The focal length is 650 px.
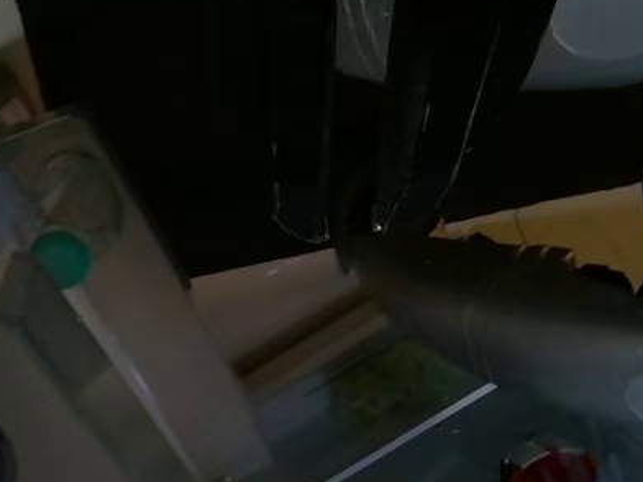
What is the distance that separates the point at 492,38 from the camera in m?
0.071

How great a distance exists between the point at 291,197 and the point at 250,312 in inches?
32.53

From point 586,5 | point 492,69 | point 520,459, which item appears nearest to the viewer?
point 492,69

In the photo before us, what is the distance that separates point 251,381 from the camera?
890 millimetres

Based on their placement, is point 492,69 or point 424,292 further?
point 424,292

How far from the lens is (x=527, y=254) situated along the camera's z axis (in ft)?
1.587

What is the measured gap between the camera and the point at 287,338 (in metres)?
0.931

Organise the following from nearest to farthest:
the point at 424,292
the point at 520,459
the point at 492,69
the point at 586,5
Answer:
the point at 492,69 < the point at 586,5 < the point at 424,292 < the point at 520,459

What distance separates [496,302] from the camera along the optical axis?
448 millimetres

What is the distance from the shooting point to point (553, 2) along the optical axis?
0.224 ft

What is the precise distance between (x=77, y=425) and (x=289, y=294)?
2.405 feet

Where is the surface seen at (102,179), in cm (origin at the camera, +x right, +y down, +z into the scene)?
(-17.4, -4.8, 51.3)

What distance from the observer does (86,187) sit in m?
0.497

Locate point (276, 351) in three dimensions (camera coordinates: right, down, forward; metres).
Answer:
(-0.065, 0.162, 0.931)

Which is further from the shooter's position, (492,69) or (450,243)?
(450,243)

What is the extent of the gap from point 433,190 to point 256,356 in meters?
0.864

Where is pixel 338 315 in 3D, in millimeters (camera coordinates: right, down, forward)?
(25, 110, 938)

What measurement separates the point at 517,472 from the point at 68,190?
546 millimetres

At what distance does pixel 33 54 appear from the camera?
766 mm

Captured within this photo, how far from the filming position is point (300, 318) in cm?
92.7

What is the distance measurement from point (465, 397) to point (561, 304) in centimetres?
33.4

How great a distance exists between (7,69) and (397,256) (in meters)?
0.507
